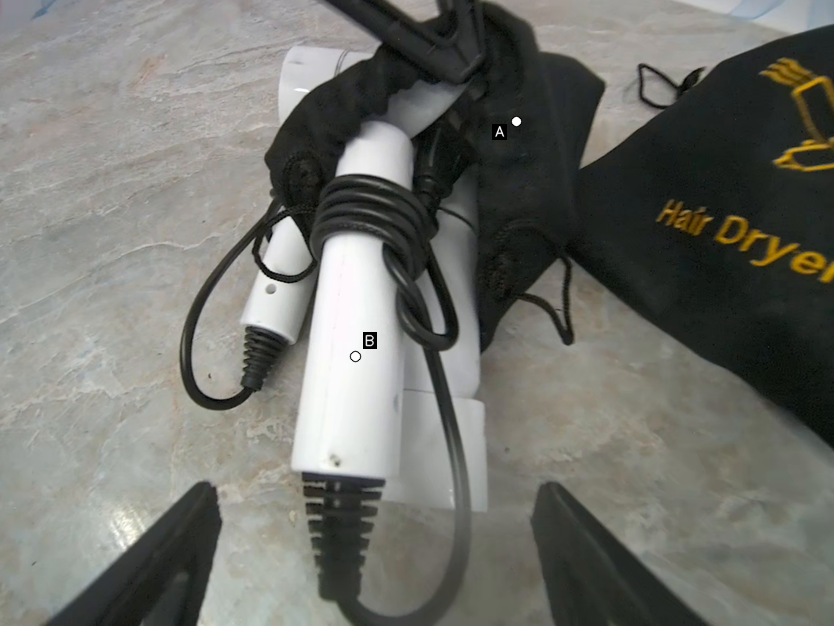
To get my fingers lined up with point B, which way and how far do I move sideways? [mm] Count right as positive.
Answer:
-9
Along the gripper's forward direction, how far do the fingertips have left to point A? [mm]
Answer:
99
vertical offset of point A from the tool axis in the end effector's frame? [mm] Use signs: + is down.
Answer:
-74
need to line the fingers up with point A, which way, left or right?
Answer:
right
